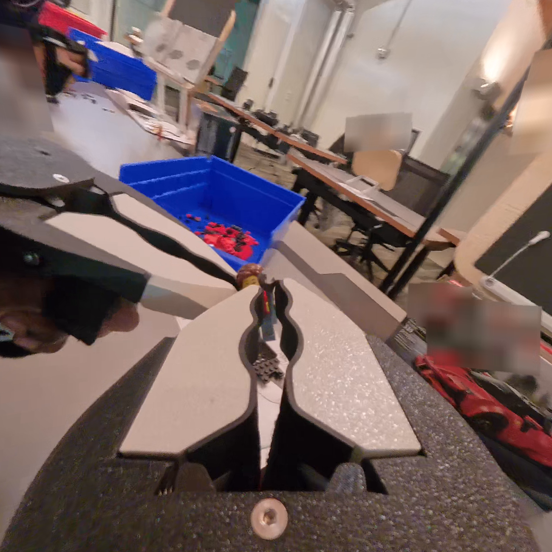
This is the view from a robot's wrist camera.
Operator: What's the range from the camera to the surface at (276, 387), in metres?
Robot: 0.324
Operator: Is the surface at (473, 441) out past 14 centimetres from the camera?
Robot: No
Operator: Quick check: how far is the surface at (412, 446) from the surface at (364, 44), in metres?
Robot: 6.350
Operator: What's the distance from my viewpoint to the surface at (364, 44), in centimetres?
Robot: 515.4
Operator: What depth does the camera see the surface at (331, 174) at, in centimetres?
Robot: 225.4
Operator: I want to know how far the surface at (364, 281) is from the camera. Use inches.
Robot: 27.5
